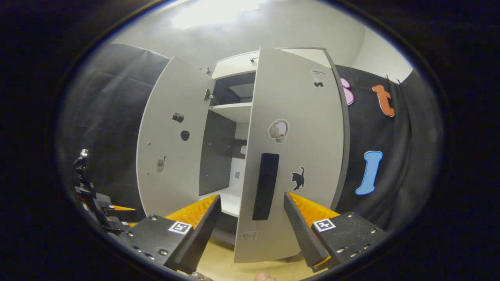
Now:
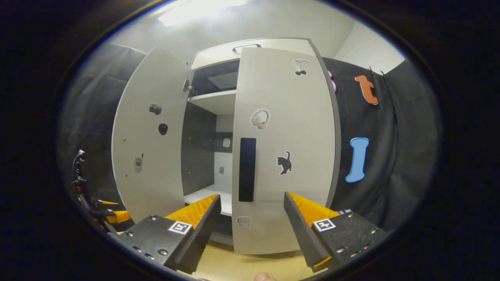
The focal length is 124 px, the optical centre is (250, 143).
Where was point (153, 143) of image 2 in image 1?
[175, 147]
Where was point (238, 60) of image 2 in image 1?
[256, 72]
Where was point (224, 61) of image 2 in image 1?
[242, 72]
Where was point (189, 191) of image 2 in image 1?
[204, 192]
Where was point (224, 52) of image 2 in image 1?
[243, 62]
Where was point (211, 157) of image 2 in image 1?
[228, 163]
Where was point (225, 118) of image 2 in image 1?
[243, 126]
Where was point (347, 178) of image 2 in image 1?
[357, 191]
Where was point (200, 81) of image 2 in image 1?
[221, 90]
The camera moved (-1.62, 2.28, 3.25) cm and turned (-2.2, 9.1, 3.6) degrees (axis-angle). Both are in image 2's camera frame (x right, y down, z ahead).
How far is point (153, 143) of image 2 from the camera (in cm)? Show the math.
Same point in image 1: (175, 147)
Lens distortion: too large to triangulate
Depth by eye: about 30.1 cm
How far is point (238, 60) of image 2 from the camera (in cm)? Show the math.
Same point in image 1: (256, 72)
Lens distortion: too large to triangulate
Depth by eye: about 38.9 cm
